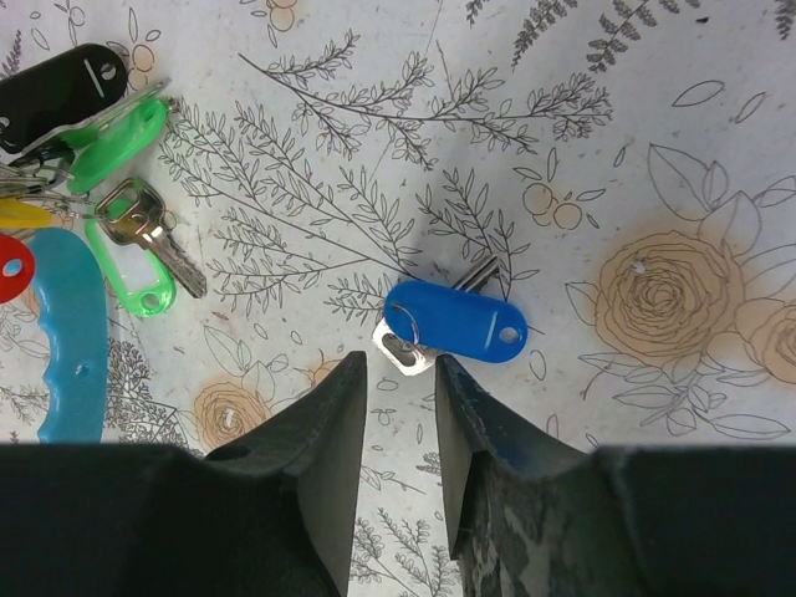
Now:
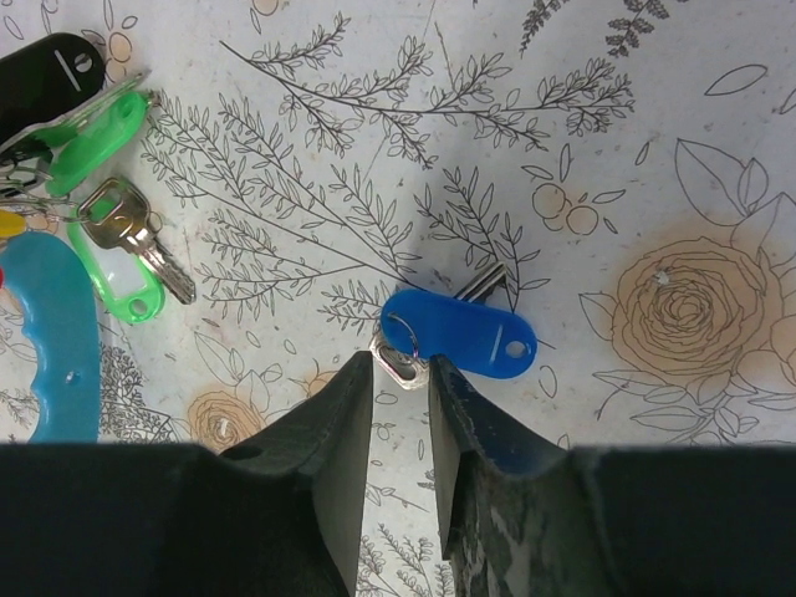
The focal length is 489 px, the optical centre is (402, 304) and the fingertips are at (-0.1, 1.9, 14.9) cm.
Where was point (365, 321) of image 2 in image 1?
[368, 311]
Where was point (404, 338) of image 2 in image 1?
[406, 327]
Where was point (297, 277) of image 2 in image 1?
[305, 271]
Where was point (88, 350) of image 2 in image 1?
[98, 344]
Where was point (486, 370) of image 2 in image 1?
[482, 355]
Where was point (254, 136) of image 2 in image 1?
[267, 140]
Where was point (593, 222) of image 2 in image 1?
[577, 217]
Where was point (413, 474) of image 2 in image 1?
[412, 457]
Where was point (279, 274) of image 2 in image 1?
[287, 268]
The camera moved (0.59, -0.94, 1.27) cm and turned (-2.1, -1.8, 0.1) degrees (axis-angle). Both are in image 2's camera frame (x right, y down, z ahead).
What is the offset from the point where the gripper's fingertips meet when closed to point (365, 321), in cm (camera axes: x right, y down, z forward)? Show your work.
In image 1: (368, 311)
Lens distortion: small
Without the rotation = (368, 311) rotated by (2.1, 1.8, -0.1) degrees = (383, 293)
Shift in y = 293 - 321 = -28 px
Pixels from centre = 293 - 304 = -11 px
Depth = (focal length * move down - pixels from centre * move ahead) / shift = (489 * (-0.94) - (-11) * 1.27) / (-28) = (-459.66 - (-13.97)) / (-28) = -445.69 / (-28) = 15.9 cm
Right of the camera = (x - centre x) * depth / focal length = (365 - 402) * 15.9 / 489 = -1.2 cm
Down from the camera = (y - centre y) * depth / focal length = (321 - 304) * 15.9 / 489 = 0.6 cm
Offset = (right, down, depth) - fingertips = (-1.2, 0.6, 15.9) - (-0.1, 1.9, 14.9) = (-1.1, -1.3, 1.0) cm
Would closing now pinch that exact spot? no
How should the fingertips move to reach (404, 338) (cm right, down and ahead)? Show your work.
In image 1: (406, 327)
Lens distortion: small
Without the rotation = (406, 327) rotated by (2.1, 1.8, -0.1) degrees = (421, 309)
Shift in y = 309 - 338 = -29 px
Pixels from centre = 309 - 304 = 5 px
Depth = (focal length * move down - pixels from centre * move ahead) / shift = (489 * (-0.94) - 5 * 1.27) / (-29) = (-459.66 - 6.35) / (-29) = -466.01 / (-29) = 16.1 cm
Right of the camera = (x - centre x) * depth / focal length = (404 - 402) * 16.1 / 489 = 0.1 cm
Down from the camera = (y - centre y) * depth / focal length = (338 - 304) * 16.1 / 489 = 1.1 cm
Offset = (right, down, depth) - fingertips = (0.1, 1.1, 16.1) - (-0.1, 1.9, 14.9) = (0.2, -0.8, 1.2) cm
Would closing now pinch that exact spot? maybe
